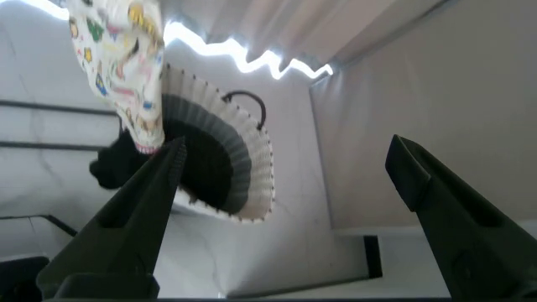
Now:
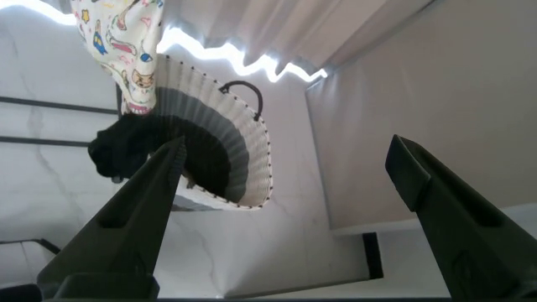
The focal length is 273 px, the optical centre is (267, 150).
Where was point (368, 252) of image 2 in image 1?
[368, 251]
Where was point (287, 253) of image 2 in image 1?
[288, 253]
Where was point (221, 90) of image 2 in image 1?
[223, 99]
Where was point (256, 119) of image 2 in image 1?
[259, 129]
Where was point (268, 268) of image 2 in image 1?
[269, 267]
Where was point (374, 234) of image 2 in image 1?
[375, 237]
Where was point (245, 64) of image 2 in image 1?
[248, 60]
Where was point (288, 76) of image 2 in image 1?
[292, 72]
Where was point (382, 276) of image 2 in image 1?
[381, 275]
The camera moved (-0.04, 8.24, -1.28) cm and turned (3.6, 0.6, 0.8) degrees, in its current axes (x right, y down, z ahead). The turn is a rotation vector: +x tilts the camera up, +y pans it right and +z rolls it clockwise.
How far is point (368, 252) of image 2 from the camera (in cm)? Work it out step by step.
In image 1: (368, 251)
Lens distortion: small
Corrected for the turn = (368, 251) rotated by (-3.6, -0.6, -0.8) degrees = (369, 269)
Shift in y = 269 - 252 = 17 px
Pixels from centre = 269 - 150 = 119 px
Depth = (focal length * move down - pixels from centre * move ahead) / shift = (273 * 8.24 - 119 * (-1.28)) / 17 = (2249.52 - (-152.32)) / 17 = 2401.84 / 17 = 141.3 cm
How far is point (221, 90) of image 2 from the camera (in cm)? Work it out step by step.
In image 1: (223, 99)
Lens distortion: small
Corrected for the turn = (223, 99) rotated by (-3.6, -0.6, -0.8) degrees = (220, 117)
Shift in y = 117 - 90 = 27 px
Pixels from centre = 117 - 150 = -33 px
Depth = (focal length * move down - pixels from centre * move ahead) / shift = (273 * 8.24 - (-33) * (-1.28)) / 27 = (2249.52 - 42.24) / 27 = 2207.28 / 27 = 81.8 cm
